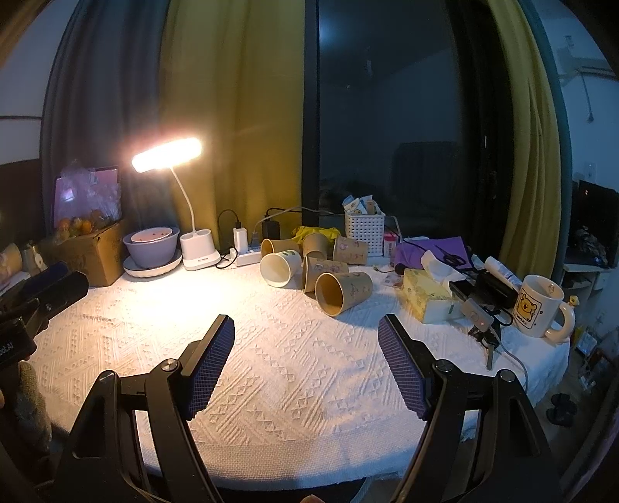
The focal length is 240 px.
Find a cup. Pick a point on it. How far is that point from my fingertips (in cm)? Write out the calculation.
Where the fingertips would meet: pixel (308, 319), depth ≈ 12.9 cm
Cup: pixel (351, 294), depth ≈ 36.9 cm
Forward = object depth − fingertip depth = 36.9 − 12.9 = 24.0 cm
Right of the fingertips ≈ 7.0 cm
Down from the fingertips ≈ 2.8 cm
Distance = √(forward² + right² + down²) = √(24.0² + 7.0² + 2.8²) = 25.2 cm
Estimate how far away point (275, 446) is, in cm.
17.7
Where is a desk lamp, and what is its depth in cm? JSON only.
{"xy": [200, 254], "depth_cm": 60.0}
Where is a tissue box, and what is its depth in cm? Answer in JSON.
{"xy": [430, 303], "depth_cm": 33.8}
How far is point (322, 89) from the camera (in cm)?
61.9
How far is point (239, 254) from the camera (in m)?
0.595
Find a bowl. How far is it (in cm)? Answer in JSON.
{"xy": [151, 254], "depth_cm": 49.2}
